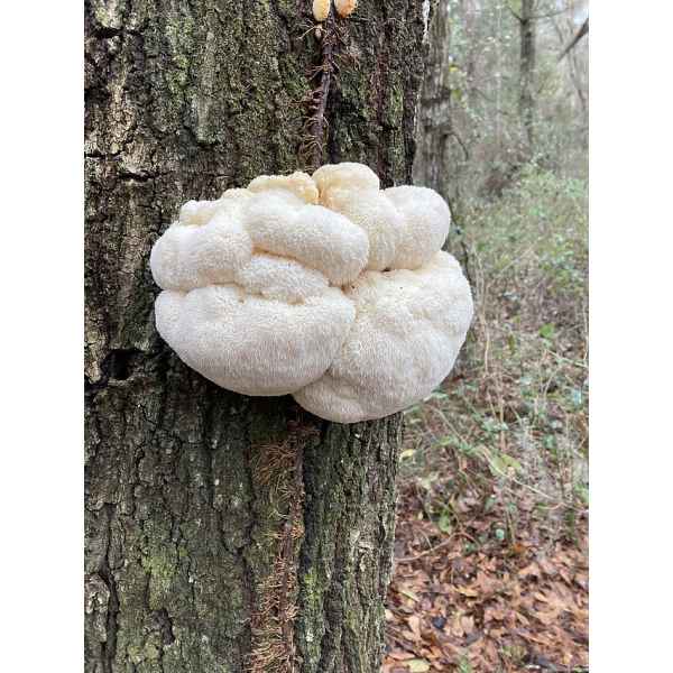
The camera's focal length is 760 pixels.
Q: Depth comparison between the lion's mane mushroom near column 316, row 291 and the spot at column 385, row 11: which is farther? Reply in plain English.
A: The spot at column 385, row 11 is deeper.
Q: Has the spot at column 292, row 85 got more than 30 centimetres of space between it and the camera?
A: Yep
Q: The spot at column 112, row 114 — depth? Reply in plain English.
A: Around 60.1 centimetres.
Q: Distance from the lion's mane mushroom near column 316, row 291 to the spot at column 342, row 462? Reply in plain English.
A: About 17.6 centimetres, straight-line.
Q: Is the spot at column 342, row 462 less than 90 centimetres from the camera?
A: Yep
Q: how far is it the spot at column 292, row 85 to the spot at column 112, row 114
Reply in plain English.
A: Around 14.6 centimetres, point to point.
